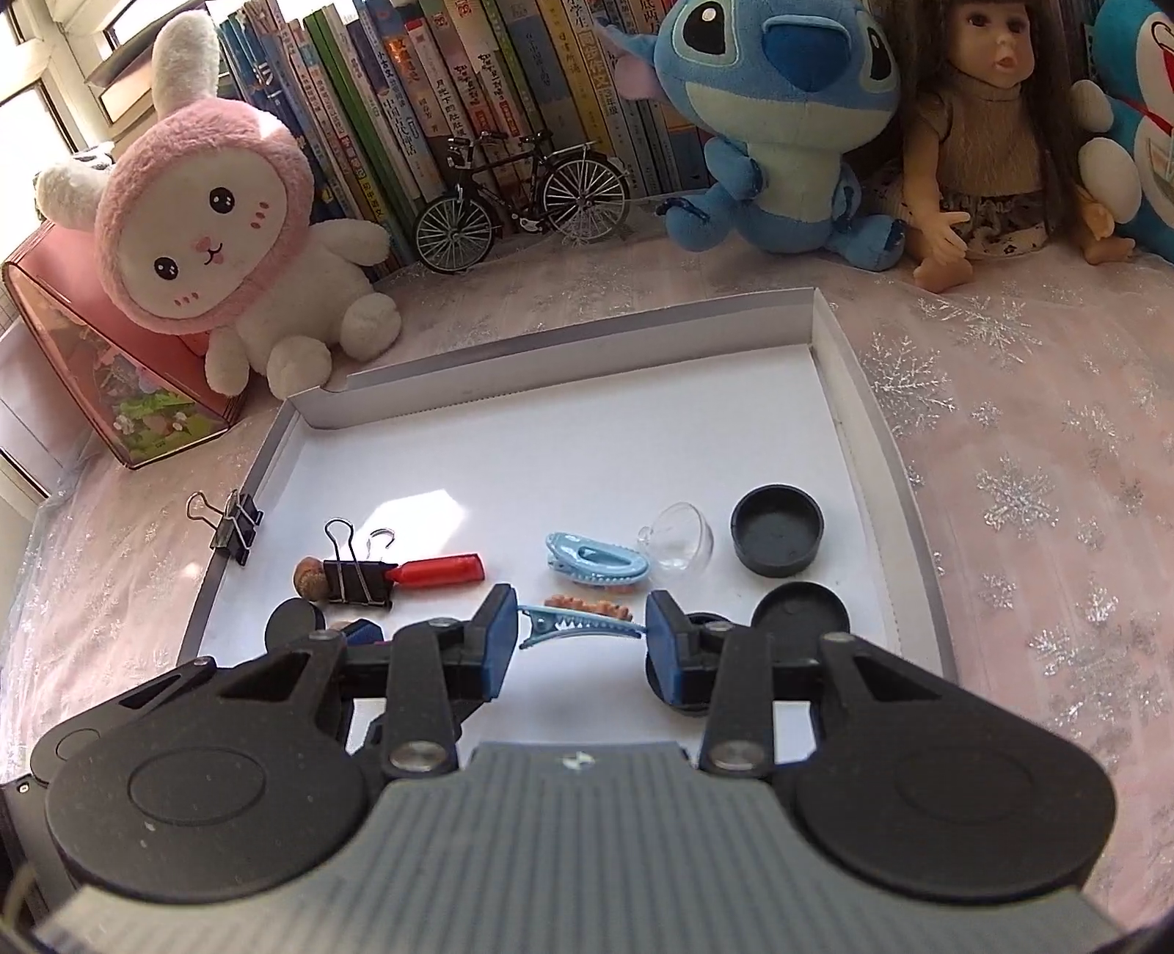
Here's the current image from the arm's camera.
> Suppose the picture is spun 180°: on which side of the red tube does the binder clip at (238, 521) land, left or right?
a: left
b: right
b
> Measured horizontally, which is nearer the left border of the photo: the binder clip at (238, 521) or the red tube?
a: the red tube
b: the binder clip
b
